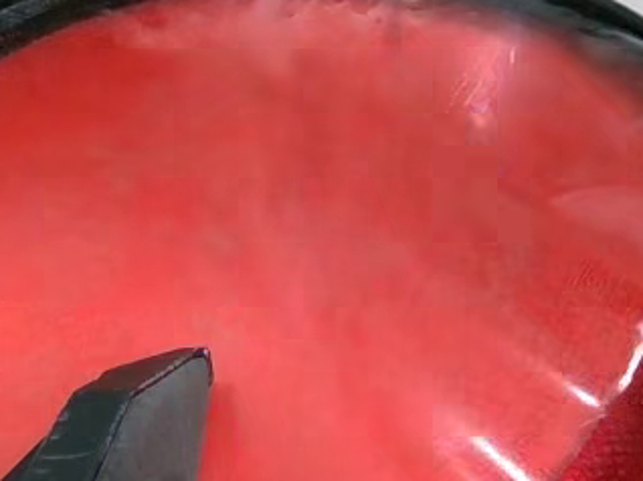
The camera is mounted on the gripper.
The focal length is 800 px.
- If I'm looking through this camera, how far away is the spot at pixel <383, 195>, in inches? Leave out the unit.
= 6
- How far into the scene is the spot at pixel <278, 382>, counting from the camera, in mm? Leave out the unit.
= 115
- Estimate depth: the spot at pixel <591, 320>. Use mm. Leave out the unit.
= 116
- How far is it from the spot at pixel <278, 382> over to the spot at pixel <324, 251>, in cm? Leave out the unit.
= 3
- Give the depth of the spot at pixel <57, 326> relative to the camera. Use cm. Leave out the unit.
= 12
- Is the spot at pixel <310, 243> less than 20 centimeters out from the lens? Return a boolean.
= True
